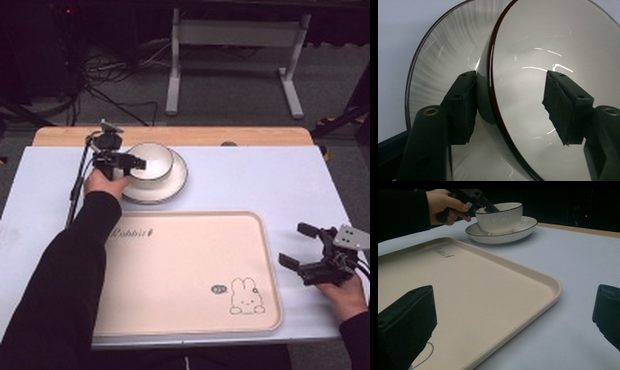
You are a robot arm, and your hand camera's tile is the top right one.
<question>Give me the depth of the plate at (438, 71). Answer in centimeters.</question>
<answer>I'd estimate 11.7 centimeters.</answer>
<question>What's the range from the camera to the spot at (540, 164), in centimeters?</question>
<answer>Somewhere near 13.7 centimeters.</answer>
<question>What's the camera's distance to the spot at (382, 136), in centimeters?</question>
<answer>The depth is 10.8 centimeters.</answer>
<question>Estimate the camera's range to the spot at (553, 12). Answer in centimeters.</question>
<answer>Roughly 11.1 centimeters.</answer>
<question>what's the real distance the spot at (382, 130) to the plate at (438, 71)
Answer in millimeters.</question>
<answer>About 54 millimeters.</answer>
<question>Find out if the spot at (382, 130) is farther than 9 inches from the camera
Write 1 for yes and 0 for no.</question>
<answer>0</answer>
